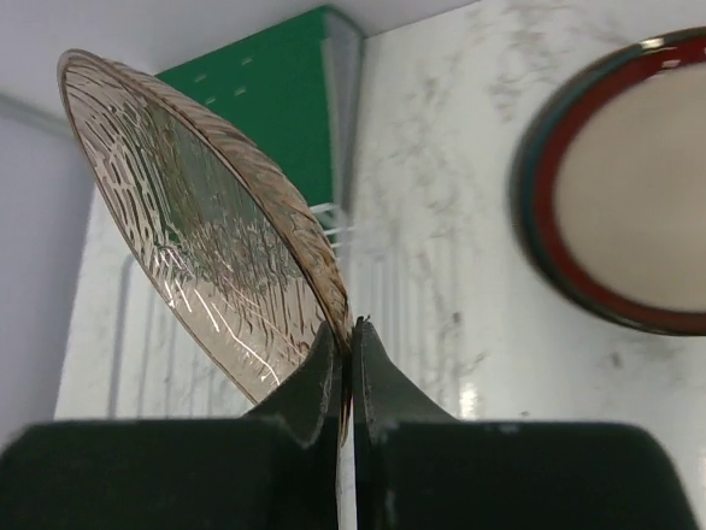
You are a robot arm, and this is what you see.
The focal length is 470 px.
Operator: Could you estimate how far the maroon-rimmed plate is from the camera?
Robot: 12.5 inches
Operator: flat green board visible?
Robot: Yes
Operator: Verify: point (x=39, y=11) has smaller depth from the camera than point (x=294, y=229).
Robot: No
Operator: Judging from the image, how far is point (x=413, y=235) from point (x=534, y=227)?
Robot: 5.2 inches
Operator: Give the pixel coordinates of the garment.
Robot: Garment not found
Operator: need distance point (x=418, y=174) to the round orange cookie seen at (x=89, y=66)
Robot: Not found
